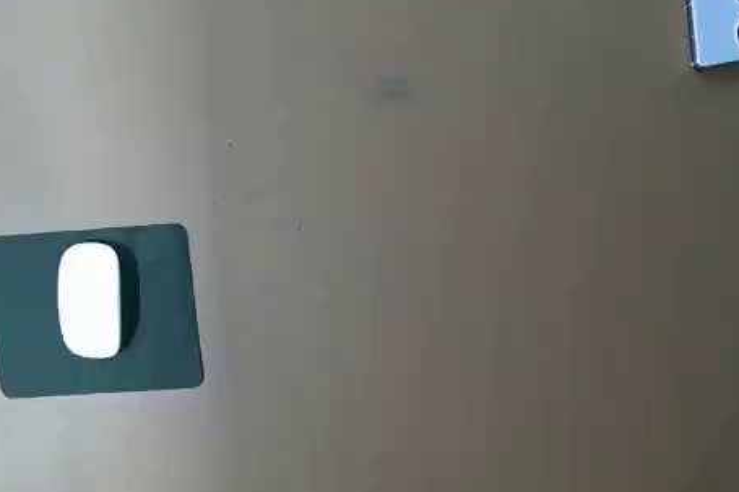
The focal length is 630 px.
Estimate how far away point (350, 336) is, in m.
0.613
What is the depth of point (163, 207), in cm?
60.0
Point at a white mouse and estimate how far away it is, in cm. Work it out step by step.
Location: (90, 267)
Edges: (89, 242), (89, 358)
Apparent size = 358 − 242 = 116 px
Physical size ≈ 11.1 cm
Depth = focal length × physical size / apparent size = 630 × 11.1 / 116 = 60.3 cm
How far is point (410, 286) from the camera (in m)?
0.605
